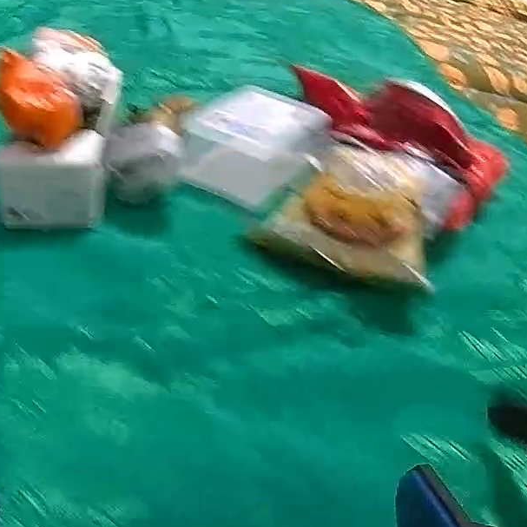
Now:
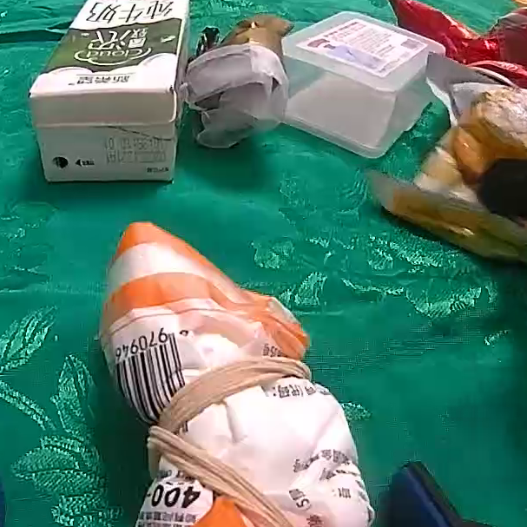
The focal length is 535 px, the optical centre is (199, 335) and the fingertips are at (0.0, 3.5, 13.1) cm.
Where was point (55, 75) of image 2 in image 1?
[8, 147]
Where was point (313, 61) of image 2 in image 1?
[208, 135]
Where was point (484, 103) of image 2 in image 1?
[338, 165]
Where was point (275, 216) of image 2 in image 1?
[168, 252]
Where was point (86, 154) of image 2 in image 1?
[32, 209]
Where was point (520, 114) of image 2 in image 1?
[364, 173]
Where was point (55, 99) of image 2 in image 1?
[9, 167]
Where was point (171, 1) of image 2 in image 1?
[103, 85]
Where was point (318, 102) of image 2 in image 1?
[211, 167]
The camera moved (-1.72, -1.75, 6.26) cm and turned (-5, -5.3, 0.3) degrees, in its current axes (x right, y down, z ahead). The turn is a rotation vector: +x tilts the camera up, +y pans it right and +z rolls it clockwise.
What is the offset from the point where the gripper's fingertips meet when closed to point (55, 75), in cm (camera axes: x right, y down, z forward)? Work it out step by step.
Match in image 1: (8, 147)
Lens distortion: too large to triangulate
Depth by eye ≈ 15.9 cm
Right of the camera ≈ -4.8 cm
Down from the camera ≈ -8.7 cm
From the fingertips = (right, down, depth) - fingertips = (-4.8, -8.7, 15.9) - (0.0, 3.5, 13.1) = (-4.8, -12.2, 2.8) cm
Between the fingers? no
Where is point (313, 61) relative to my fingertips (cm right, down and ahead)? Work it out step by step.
Match in image 1: (208, 135)
Lens distortion: too large to triangulate
Depth by eye ≈ 18.5 cm
Right of the camera ≈ 4.5 cm
Down from the camera ≈ -10.7 cm
From the fingertips = (right, down, depth) - fingertips = (4.5, -10.7, 18.5) - (0.0, 3.5, 13.1) = (4.5, -14.2, 5.4) cm
Between the fingers? no
